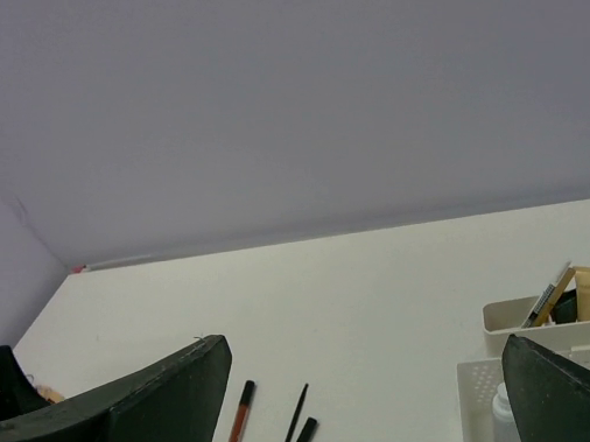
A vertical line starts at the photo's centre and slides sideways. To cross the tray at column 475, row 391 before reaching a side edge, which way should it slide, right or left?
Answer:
Right.
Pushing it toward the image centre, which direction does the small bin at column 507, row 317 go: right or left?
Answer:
Left.
